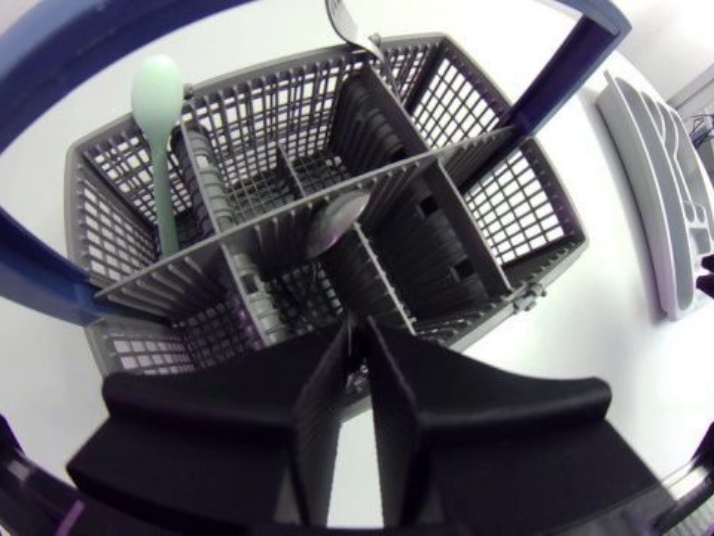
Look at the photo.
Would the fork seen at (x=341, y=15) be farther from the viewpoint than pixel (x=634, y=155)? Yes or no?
No
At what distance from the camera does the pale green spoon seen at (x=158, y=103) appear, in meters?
0.112 meters from the camera.
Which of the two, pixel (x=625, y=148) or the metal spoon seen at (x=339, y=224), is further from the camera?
Farther: pixel (x=625, y=148)
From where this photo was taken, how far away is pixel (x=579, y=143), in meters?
I'd say 0.335 meters.
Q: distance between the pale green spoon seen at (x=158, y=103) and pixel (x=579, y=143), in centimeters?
I'd say 43.5 centimeters.
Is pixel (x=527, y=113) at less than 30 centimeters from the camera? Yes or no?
Yes
